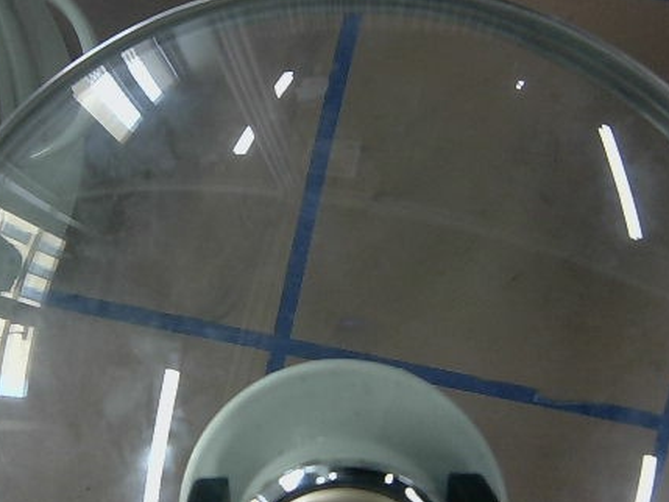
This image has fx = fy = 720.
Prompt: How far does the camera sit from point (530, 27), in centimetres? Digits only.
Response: 19.8

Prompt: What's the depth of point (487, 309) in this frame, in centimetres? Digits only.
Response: 37.8

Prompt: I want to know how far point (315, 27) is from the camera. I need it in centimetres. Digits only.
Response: 20.3

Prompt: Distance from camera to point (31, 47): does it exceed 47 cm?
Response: no

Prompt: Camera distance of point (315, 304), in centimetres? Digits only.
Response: 35.8

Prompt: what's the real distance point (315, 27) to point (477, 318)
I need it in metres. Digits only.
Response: 0.218

